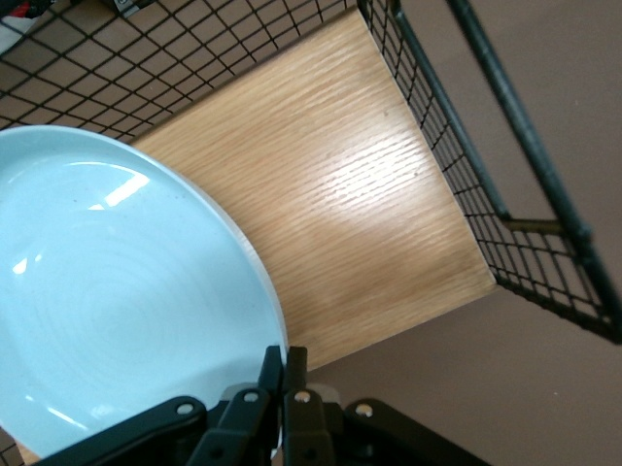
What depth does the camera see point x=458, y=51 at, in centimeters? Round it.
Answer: 32
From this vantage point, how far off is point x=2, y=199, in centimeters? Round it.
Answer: 15
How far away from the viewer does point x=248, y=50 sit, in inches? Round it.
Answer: 14
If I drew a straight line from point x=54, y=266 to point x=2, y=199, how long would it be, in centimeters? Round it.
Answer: 3
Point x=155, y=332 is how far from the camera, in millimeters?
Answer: 163
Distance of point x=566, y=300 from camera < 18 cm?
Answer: nope
